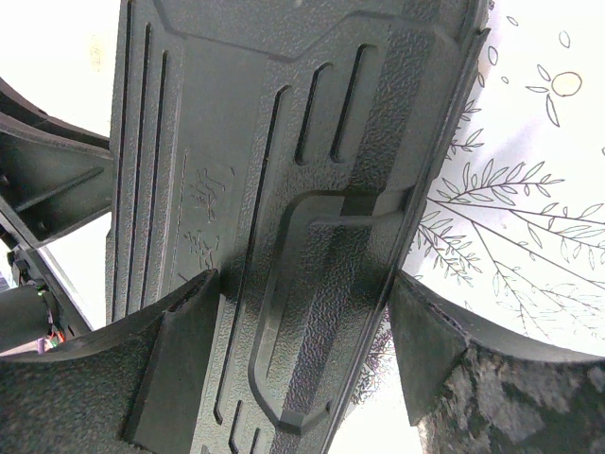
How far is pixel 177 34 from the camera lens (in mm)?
132

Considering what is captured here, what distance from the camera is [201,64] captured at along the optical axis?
0.13 metres

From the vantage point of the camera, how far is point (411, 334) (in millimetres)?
111

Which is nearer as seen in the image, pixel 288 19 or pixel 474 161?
pixel 288 19

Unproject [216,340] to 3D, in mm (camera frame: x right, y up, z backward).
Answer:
(-37, -45, -152)

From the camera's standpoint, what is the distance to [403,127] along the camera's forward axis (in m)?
0.10

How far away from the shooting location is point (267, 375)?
0.453ft

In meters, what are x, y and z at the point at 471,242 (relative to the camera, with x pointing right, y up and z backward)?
(0.067, -0.005, -0.150)

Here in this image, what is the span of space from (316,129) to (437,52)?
1.44 inches

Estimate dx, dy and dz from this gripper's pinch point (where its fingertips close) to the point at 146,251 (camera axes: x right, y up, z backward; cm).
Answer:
(-7.4, 0.9, -2.3)

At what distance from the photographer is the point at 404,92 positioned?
9.3 centimetres

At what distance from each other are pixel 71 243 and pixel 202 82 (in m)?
0.33

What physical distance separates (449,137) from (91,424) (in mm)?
112

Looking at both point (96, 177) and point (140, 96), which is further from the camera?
point (96, 177)

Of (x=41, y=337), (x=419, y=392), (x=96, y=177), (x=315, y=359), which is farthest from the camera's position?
(x=41, y=337)

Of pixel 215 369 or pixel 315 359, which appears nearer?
pixel 315 359

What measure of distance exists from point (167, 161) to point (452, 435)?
0.13m

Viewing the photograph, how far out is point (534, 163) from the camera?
13.2cm

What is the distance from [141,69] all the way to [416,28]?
4.33 inches

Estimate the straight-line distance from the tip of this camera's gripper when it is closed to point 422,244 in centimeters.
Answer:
5.5

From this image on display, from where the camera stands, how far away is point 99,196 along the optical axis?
0.22 metres

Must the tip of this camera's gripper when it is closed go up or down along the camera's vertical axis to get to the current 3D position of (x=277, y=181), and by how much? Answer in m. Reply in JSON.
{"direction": "up", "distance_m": 0.034}

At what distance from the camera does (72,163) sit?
21.0cm

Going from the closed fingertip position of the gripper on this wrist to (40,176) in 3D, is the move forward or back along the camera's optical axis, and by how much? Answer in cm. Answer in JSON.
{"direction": "forward", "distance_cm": 5.6}

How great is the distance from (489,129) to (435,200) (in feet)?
0.11

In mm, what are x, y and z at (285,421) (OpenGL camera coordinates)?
(-8, -72, -140)

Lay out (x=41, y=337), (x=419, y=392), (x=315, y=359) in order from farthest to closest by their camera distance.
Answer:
(x=41, y=337) > (x=315, y=359) > (x=419, y=392)
